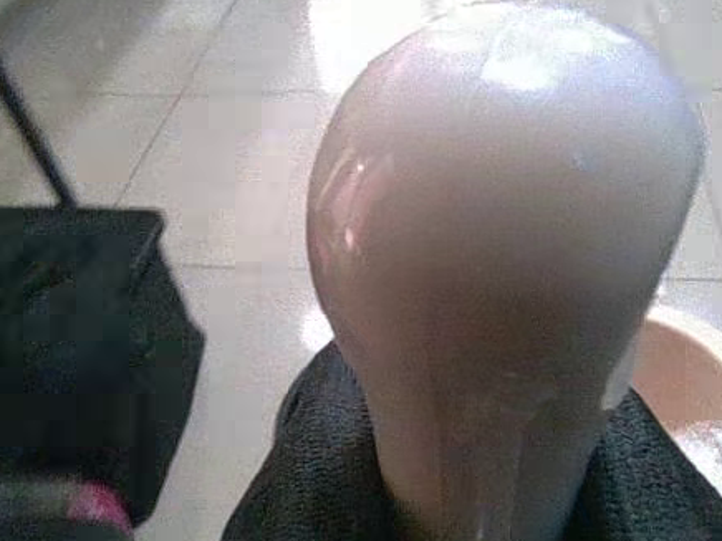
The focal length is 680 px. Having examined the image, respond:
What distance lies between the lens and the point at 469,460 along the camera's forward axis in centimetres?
5.4

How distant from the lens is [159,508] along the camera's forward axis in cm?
81.8

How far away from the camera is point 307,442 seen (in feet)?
0.217

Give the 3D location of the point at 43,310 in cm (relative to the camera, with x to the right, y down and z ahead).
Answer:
(-30.0, 3.9, 65.2)

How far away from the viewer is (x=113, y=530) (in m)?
0.683

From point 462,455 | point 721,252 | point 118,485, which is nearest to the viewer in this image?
point 462,455

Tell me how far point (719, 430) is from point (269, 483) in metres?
0.454

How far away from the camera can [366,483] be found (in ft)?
0.208

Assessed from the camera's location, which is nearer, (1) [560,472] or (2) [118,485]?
(1) [560,472]

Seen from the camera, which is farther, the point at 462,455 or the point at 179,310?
the point at 179,310

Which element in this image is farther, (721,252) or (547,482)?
(721,252)

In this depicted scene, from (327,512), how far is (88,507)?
27.06 inches

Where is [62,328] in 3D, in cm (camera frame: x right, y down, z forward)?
(-27.9, 5.5, 64.2)

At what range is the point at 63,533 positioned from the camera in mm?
622

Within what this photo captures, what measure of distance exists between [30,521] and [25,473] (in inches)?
1.77

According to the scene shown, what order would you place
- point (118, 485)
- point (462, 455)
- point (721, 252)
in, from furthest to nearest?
point (721, 252)
point (118, 485)
point (462, 455)

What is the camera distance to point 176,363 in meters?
0.870

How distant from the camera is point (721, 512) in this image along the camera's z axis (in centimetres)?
6.0

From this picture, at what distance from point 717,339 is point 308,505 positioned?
1.498 ft

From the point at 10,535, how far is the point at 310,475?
2.085 ft

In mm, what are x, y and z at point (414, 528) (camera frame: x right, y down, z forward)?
(5, 24, 60)

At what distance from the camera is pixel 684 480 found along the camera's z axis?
0.201 feet

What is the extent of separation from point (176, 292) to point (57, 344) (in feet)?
0.892
